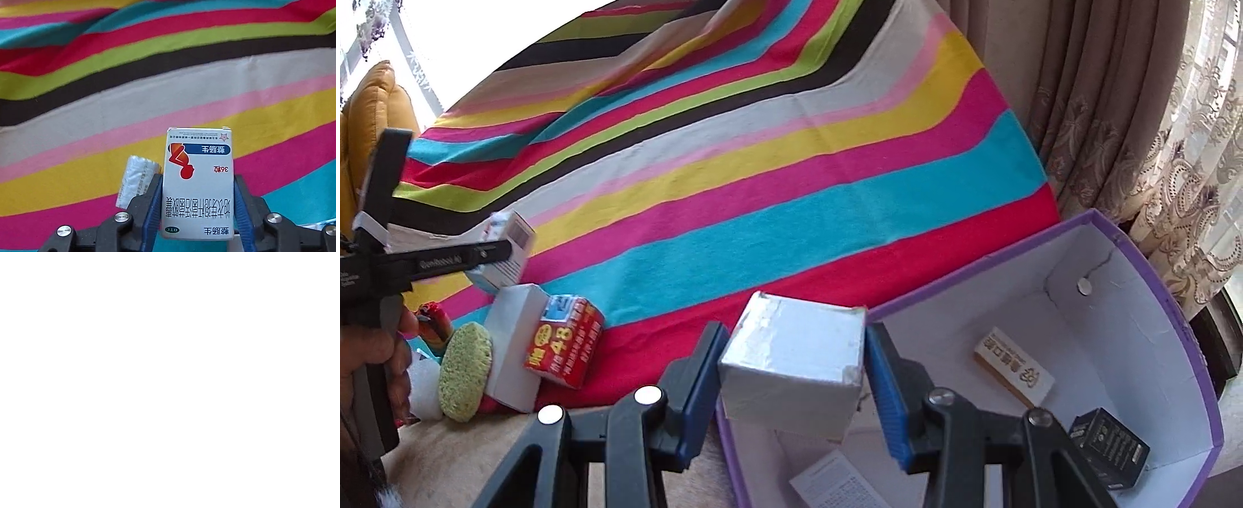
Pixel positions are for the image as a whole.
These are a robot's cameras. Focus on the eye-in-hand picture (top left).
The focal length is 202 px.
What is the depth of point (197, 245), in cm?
13.8
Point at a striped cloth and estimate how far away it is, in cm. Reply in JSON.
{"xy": [167, 71], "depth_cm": 23.3}
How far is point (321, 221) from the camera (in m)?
0.142
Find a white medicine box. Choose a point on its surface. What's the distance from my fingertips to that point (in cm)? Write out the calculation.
Where the fingertips would meet: at (195, 179), depth: about 13.1 cm
White medicine box: at (196, 204), depth: about 10.3 cm
Ahead = object depth - fingertip depth = 10.3 - 13.1 = -2.8 cm
Right of the fingertips: about 0.1 cm
Down from the fingertips: about 0.7 cm
Total distance = sqrt(ahead^2 + right^2 + down^2) = sqrt((-2.8)^2 + 0.1^2 + 0.7^2) = 2.9 cm
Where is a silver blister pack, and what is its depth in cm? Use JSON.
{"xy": [136, 181], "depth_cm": 14.2}
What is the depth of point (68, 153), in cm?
17.6
